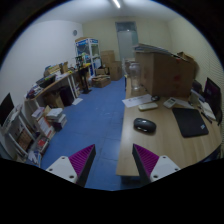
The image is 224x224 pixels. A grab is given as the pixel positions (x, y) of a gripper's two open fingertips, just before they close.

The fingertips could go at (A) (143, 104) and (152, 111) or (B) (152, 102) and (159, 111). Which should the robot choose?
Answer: A

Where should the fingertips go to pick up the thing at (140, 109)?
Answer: [[143, 103], [149, 112]]

